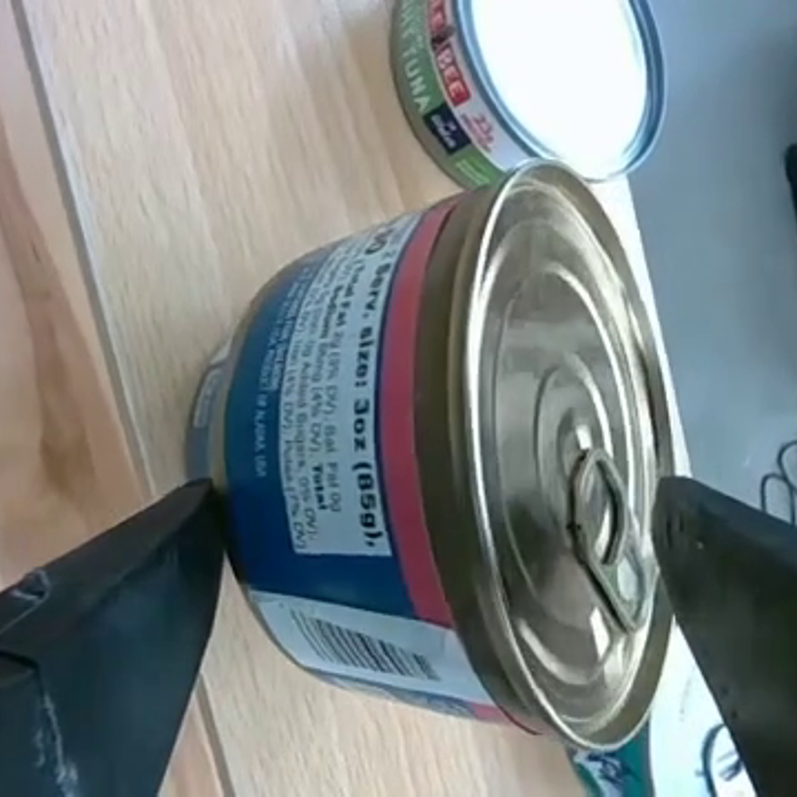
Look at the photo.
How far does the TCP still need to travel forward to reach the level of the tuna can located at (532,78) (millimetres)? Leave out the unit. 116
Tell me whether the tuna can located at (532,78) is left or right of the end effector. right
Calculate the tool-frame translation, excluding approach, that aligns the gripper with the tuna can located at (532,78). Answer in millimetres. 28 to the right, 68 up
